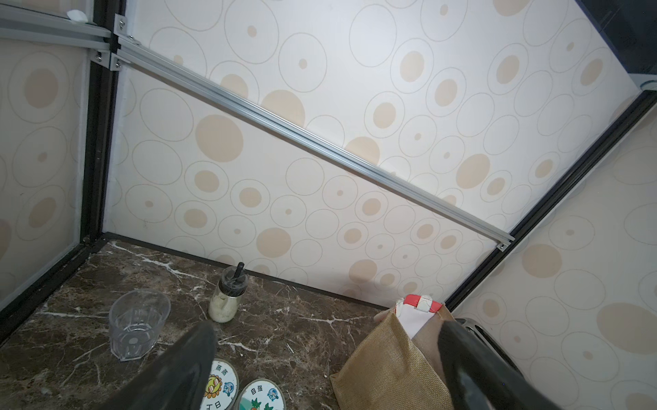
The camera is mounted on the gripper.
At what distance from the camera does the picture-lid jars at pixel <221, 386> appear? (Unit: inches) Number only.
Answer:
14.4
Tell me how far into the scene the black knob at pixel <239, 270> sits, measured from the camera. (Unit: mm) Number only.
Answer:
504
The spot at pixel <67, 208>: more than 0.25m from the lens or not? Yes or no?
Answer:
Yes.
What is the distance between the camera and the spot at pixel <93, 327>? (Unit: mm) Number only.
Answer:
417
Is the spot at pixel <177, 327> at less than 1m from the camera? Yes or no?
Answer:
Yes.
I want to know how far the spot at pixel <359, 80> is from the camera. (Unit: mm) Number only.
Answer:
528
